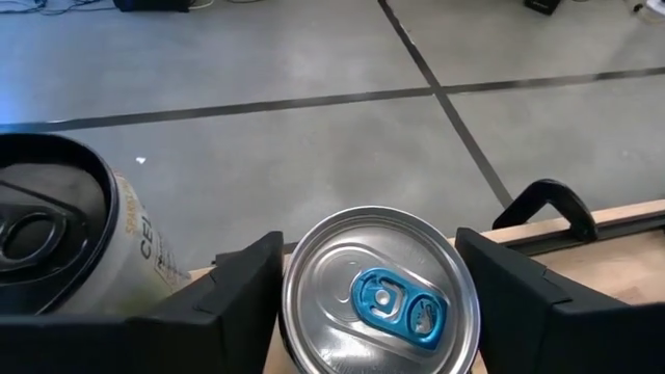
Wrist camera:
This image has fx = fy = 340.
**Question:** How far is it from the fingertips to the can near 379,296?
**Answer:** The can near 379,296 is 2.0 cm away.

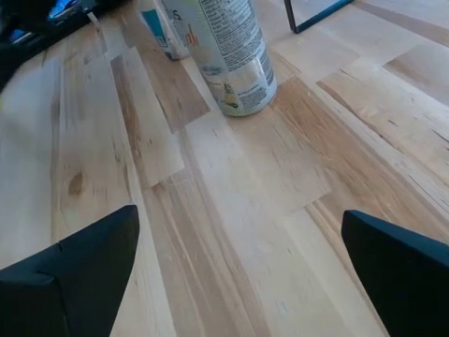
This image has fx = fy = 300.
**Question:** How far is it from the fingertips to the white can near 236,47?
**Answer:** The white can near 236,47 is 15.0 cm away.

